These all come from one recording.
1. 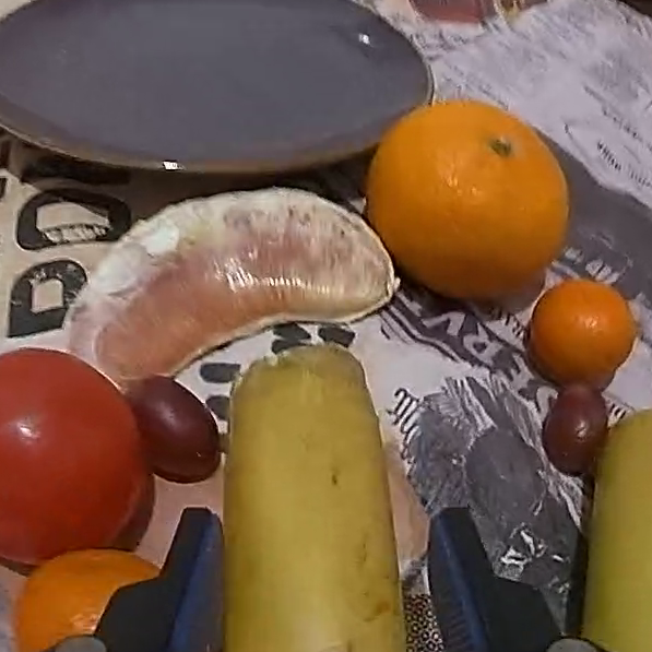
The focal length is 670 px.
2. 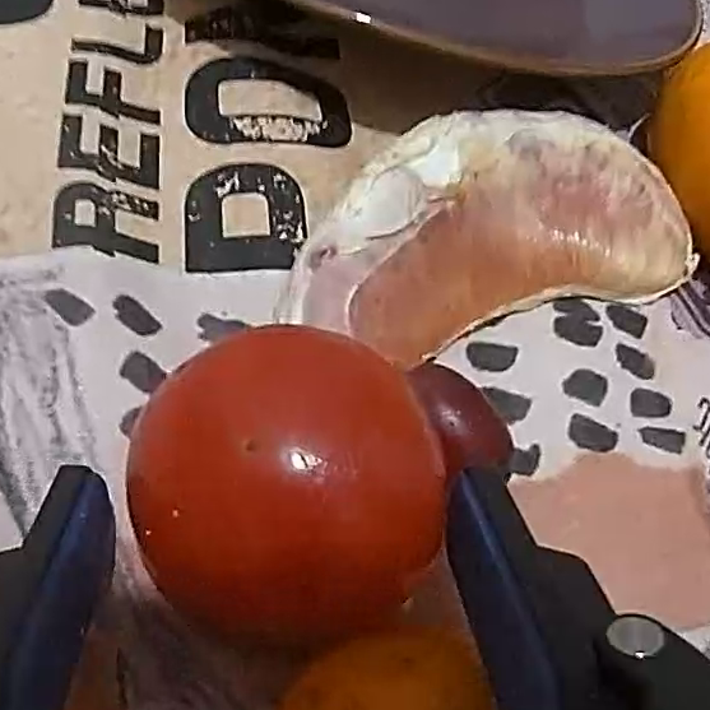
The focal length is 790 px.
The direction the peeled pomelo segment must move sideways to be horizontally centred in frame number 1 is right.
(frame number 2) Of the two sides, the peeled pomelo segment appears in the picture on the right.
